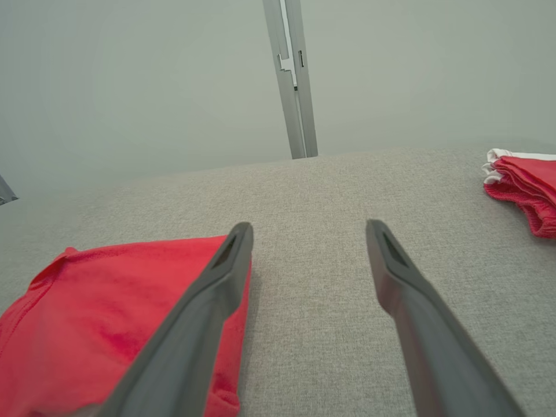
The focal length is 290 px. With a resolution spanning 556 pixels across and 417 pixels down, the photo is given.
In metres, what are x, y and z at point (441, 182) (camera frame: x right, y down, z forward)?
(0.195, -0.031, 0.328)

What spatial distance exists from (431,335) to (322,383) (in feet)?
0.473

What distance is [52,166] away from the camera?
0.908 m

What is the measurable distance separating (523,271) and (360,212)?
15.0 cm

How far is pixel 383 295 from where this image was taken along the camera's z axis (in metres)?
0.085

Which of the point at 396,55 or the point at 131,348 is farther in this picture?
the point at 396,55

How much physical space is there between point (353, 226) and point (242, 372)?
6.51 inches

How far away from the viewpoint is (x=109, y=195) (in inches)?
19.16

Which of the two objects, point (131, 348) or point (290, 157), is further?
point (290, 157)

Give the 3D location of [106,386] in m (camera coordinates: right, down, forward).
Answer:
(-0.091, 0.095, 0.156)

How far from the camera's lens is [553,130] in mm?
631

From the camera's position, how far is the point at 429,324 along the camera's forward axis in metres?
0.066

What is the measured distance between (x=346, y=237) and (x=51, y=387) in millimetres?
236

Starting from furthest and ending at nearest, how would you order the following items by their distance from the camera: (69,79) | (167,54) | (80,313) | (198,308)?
(69,79), (167,54), (80,313), (198,308)

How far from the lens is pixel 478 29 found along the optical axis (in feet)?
1.824

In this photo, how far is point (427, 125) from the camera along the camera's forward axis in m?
0.684

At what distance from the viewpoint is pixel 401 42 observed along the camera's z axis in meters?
0.599

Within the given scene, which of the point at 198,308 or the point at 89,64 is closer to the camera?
the point at 198,308

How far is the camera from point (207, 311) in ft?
0.251

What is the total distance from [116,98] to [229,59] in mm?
324

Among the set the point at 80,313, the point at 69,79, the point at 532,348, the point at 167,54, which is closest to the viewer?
the point at 532,348

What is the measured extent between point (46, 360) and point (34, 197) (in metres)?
0.515

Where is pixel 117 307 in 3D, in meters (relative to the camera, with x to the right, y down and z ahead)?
(-0.114, 0.071, 0.212)
